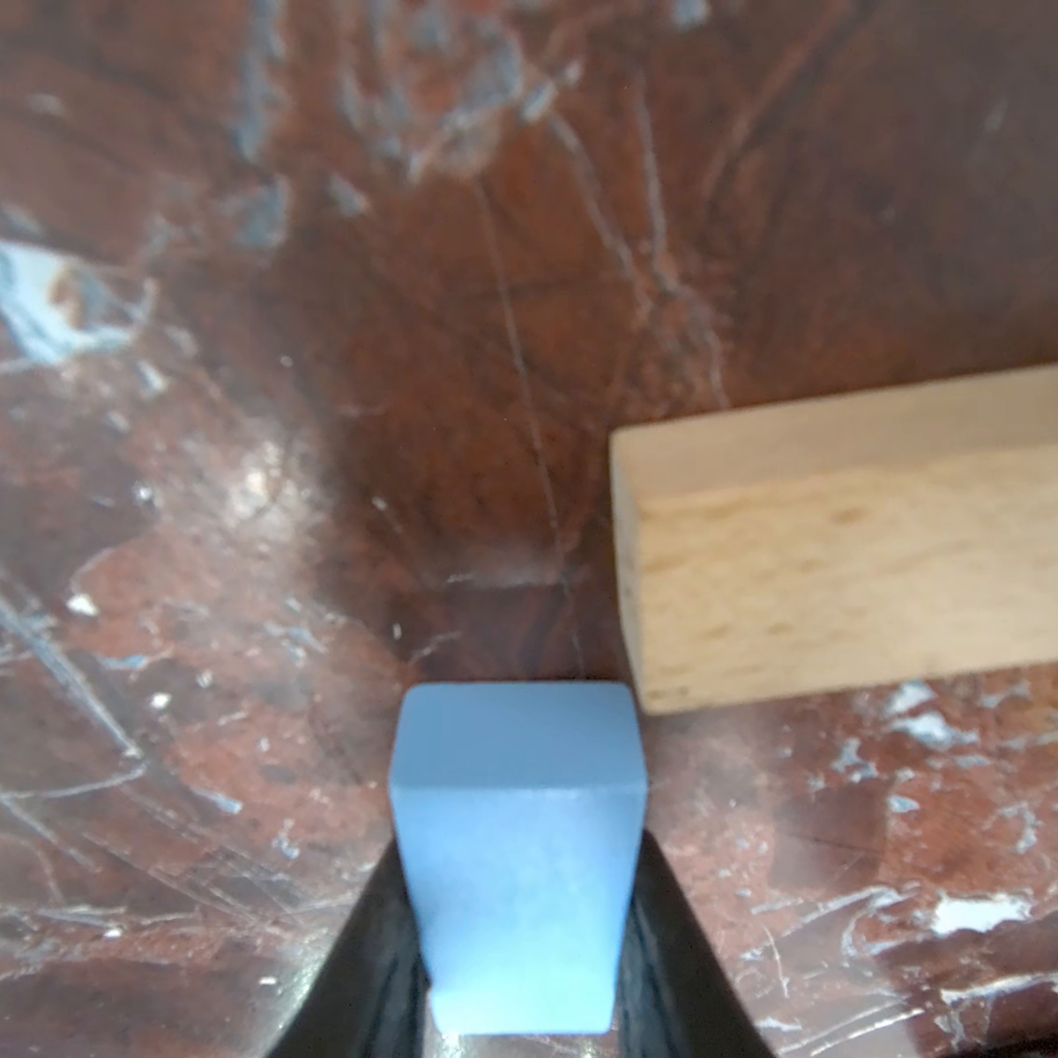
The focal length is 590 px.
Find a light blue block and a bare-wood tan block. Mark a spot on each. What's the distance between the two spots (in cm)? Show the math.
Light blue block: pixel (518, 806), depth ≈ 6.7 cm
Bare-wood tan block: pixel (961, 548), depth ≈ 5.1 cm
Gap across the image ≈ 4.7 cm
Depth gap = 6.7 - 5.1 = 1.6 cm
Total distance = √(gap across the image² + depth gap²) = √(4.7² + 1.6²) = 5.0 cm
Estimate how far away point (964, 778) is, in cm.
9.4
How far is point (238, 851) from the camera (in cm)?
9.5
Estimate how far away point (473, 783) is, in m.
0.066
